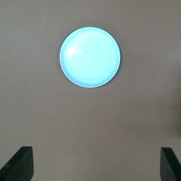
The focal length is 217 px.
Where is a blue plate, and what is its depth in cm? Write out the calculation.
Position in the image: (90, 57)
Edge pixels: (59, 57), (120, 57)
Apparent span = 120 - 59 = 61 px
Real span ~ 18.7 cm
Depth = focal length * real span / apparent span = 217 * 18.7 / 61 = 66.5 cm
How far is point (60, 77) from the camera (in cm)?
68.2
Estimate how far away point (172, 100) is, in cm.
70.0
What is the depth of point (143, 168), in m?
0.706
